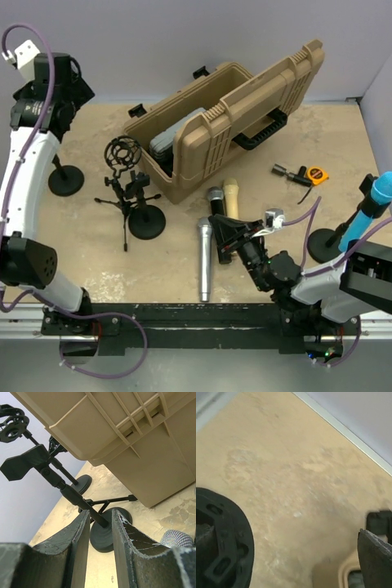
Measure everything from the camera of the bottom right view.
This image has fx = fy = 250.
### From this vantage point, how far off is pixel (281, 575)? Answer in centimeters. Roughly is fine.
Approximately 45 cm

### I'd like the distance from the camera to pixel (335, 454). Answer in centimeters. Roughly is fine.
Approximately 54 cm

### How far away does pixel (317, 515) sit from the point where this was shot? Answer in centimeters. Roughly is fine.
Approximately 49 cm

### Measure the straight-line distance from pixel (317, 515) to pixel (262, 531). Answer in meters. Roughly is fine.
Approximately 0.11 m

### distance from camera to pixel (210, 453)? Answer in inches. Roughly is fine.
Approximately 18 in

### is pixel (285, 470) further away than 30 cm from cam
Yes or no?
Yes

